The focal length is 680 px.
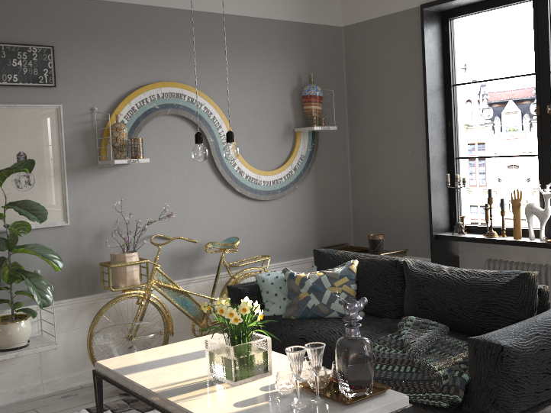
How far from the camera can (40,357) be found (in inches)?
178

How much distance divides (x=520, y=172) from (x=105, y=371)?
39306 millimetres

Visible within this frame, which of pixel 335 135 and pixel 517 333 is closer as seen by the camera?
pixel 517 333

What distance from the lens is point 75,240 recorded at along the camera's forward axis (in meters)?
4.64

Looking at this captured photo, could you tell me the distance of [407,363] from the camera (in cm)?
344

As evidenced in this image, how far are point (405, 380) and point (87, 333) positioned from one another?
236 centimetres

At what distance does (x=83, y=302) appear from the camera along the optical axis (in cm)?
469

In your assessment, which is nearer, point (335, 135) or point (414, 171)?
point (414, 171)

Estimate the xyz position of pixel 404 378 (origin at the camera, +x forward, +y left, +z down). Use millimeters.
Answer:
(3378, -647, 857)

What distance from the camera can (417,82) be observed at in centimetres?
538

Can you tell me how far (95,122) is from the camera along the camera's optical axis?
468 centimetres

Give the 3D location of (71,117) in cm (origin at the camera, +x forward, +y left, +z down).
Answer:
(460, 137, -60)

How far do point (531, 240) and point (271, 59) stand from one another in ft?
8.20

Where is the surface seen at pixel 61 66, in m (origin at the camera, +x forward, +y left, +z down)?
(4.55, 1.43, -0.94)

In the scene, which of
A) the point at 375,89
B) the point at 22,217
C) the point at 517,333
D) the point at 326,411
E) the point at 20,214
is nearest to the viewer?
the point at 326,411

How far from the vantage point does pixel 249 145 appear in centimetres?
547

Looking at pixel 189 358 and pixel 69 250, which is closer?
pixel 189 358

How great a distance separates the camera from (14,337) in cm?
414

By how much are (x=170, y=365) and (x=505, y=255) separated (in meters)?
3.01

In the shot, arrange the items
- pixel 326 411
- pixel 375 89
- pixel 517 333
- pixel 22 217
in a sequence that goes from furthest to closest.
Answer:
pixel 375 89 > pixel 22 217 > pixel 517 333 > pixel 326 411

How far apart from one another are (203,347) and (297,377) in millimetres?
1038

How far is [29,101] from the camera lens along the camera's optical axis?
4.44 meters

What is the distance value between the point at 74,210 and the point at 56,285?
51 centimetres
